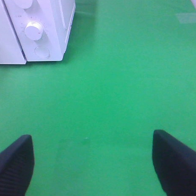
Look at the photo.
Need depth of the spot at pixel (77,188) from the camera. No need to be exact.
Roughly 0.34 meters.
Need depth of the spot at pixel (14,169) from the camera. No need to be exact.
Roughly 0.09 meters.
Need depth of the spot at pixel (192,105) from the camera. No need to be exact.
Roughly 0.44 meters.
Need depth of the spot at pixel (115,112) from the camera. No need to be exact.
Roughly 0.44 meters.
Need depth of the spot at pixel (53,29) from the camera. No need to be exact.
Roughly 0.45 meters.
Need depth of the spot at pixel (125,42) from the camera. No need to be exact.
Roughly 0.58 meters.
